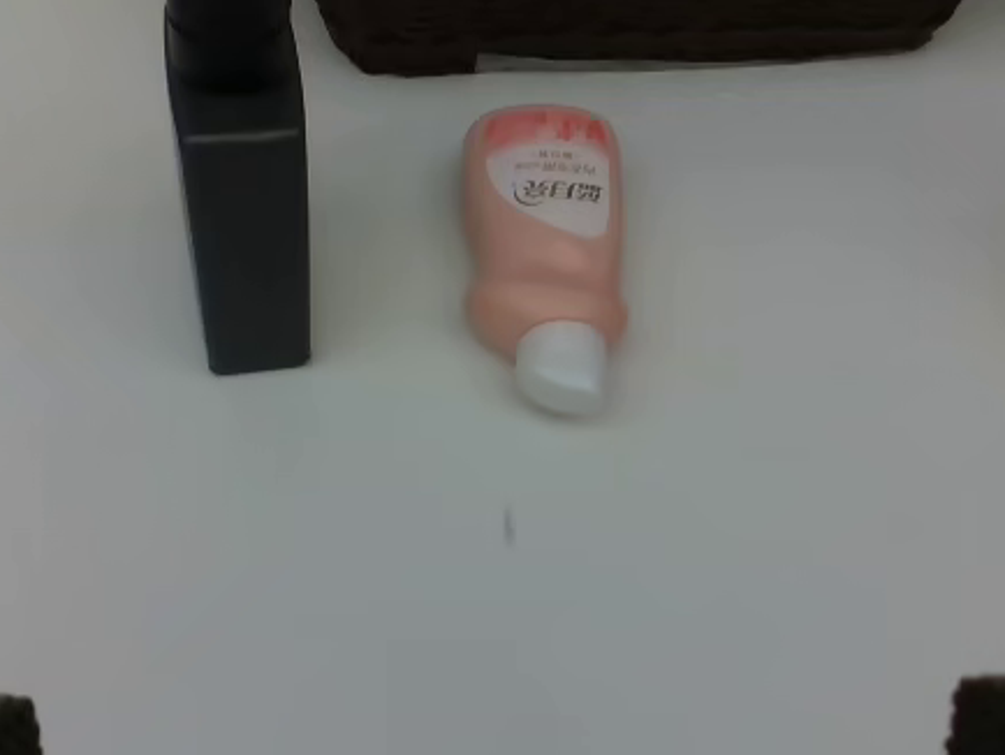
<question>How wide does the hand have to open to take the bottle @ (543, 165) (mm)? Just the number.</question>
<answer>46</answer>
